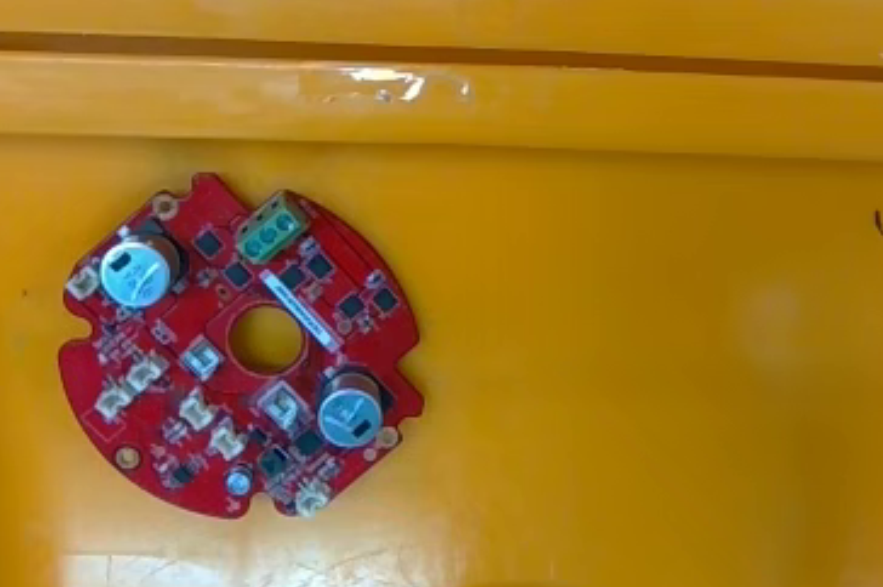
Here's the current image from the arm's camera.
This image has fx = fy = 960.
### Grasp planning: width of the round red circuit board @ [173, 399]? I need it in cm. Return JSON.
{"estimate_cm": 9.2}

